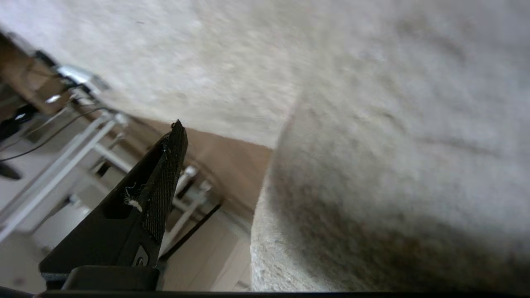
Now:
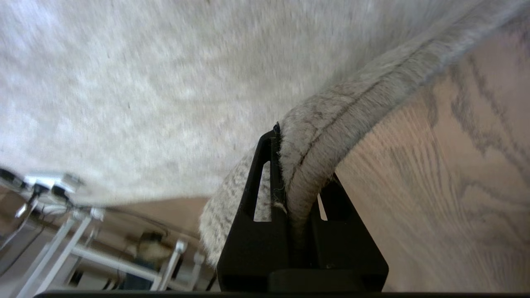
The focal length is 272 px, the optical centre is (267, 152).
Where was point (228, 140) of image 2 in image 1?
[236, 88]
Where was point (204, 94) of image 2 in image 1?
[213, 31]
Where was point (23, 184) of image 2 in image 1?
[59, 74]
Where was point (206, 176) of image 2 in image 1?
[214, 118]
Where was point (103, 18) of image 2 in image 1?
out of view
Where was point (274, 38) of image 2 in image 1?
out of view
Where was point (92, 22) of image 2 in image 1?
out of view
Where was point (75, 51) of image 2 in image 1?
out of view
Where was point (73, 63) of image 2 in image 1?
out of view
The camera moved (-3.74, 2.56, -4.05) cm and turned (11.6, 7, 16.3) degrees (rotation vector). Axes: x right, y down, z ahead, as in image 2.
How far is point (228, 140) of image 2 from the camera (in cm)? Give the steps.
Match in image 1: (236, 88)
Lens distortion: small
Without the rotation = (236, 88) rotated by (-11.6, -7, -16.3) degrees = (194, 159)
Parallax in x = 194 - 228 = -34 px
Pixels from centre = 194 - 267 = -73 px
Depth = (focal length * move right - pixels from centre * move ahead) / parallax = (272 * (-3.74) - (-73) * (-4.05)) / (-34) = (-1017.28 - 295.65) / (-34) = -1312.93 / (-34) = 38.6 cm
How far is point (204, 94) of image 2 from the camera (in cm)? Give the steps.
Match in image 1: (213, 31)
Lens distortion: small
Without the rotation = (213, 31) rotated by (-11.6, -7, -16.3) degrees = (158, 112)
Parallax in x = 158 - 204 = -46 px
Pixels from centre = 158 - 267 = -109 px
Depth = (focal length * move right - pixels from centre * move ahead) / parallax = (272 * (-3.74) - (-109) * (-4.05)) / (-46) = (-1017.28 - 441.45) / (-46) = -1458.73 / (-46) = 31.7 cm
